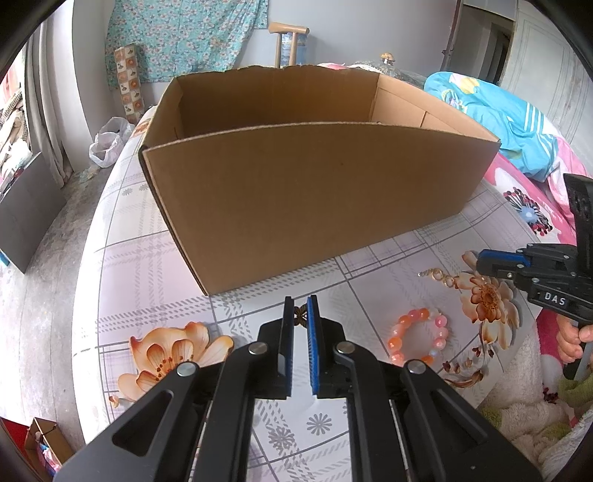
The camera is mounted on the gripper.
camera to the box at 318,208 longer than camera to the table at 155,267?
no

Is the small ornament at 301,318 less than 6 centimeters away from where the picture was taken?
no

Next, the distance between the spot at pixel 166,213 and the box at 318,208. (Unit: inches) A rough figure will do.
roughly 3 inches

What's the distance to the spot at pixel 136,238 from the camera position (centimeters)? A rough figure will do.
Approximately 18 centimeters.

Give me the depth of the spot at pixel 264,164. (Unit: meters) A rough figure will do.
Estimated at 0.09 meters.

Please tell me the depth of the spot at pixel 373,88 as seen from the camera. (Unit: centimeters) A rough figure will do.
The depth is 28 centimeters.

